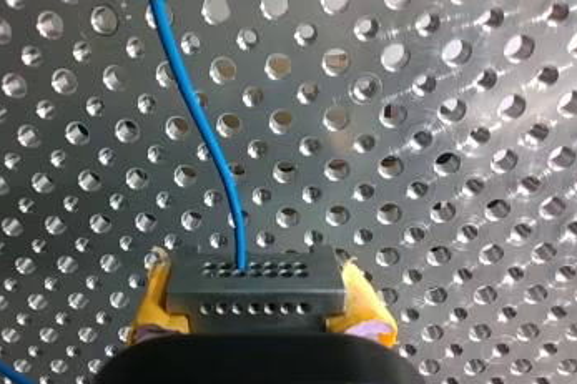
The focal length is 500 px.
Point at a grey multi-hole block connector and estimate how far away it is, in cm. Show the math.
Position in the image: (280, 295)
Endpoints: (166, 290), (343, 288)
Size in the image = sqrt((343 - 166)^2 + (290 - 288)^2) = 177 px
Real size ≈ 4.0 cm
Distance = focal length * real size / size in the image = 500 * 4.0 / 177 = 11.3 cm
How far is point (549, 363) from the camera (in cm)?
22.6
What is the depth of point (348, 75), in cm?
17.7
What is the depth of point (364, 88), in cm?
18.1
